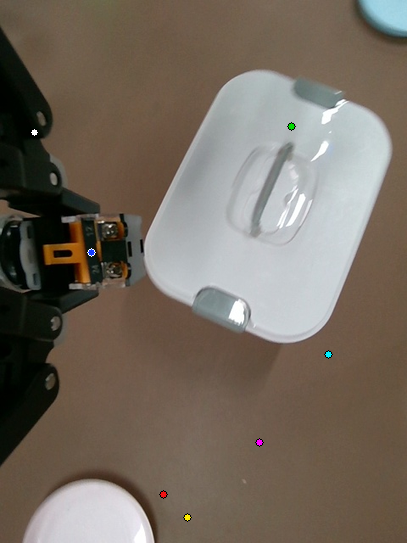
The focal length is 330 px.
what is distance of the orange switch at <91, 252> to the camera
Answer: 12.3 centimetres
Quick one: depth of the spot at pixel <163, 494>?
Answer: 47.9 centimetres
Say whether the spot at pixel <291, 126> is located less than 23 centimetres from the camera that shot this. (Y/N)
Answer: N
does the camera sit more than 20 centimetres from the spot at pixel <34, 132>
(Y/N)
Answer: N
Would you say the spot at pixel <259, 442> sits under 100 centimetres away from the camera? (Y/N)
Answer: Y
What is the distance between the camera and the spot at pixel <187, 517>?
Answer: 47.3 centimetres
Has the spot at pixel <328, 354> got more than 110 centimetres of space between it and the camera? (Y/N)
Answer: N
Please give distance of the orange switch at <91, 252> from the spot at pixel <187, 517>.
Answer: 50.5 centimetres
